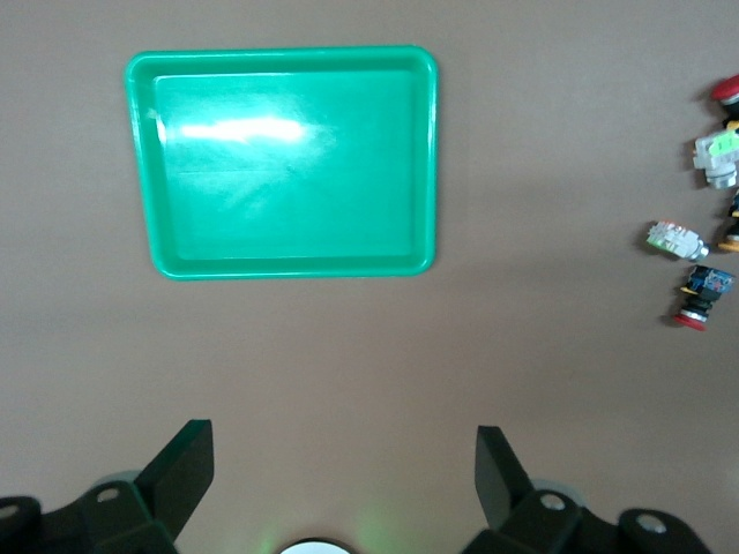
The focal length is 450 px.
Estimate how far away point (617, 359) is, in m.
0.602
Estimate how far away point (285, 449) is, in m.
0.633
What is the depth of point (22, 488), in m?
0.647
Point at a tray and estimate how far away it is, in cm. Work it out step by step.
Location: (289, 161)
Endpoints: (139, 165), (436, 160)
Span in pixels = √((436 − 139)² + (165 − 160)²) = 297 px
Real span ≈ 33.6 cm
Distance = focal length × real span ÷ span in pixels = 450 × 33.6 ÷ 297 = 50.9 cm
